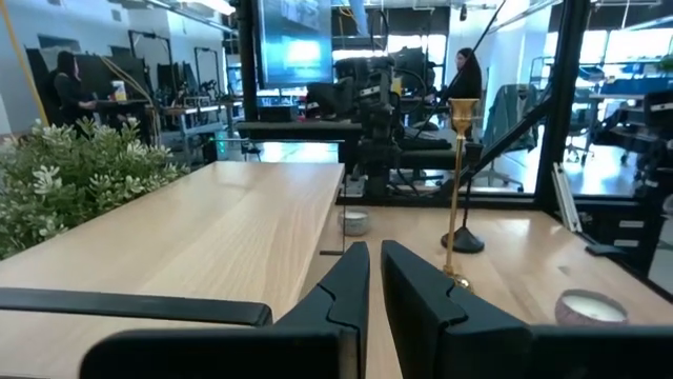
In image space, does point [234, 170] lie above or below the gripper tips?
above
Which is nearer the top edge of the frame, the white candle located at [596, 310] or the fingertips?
the fingertips
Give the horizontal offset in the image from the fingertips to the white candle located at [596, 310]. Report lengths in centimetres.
right by 26.2cm
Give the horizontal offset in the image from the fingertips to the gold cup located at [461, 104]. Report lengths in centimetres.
right by 12.4cm
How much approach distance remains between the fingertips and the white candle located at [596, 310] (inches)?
approx. 7.8in
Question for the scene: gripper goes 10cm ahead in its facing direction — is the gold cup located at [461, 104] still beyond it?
yes
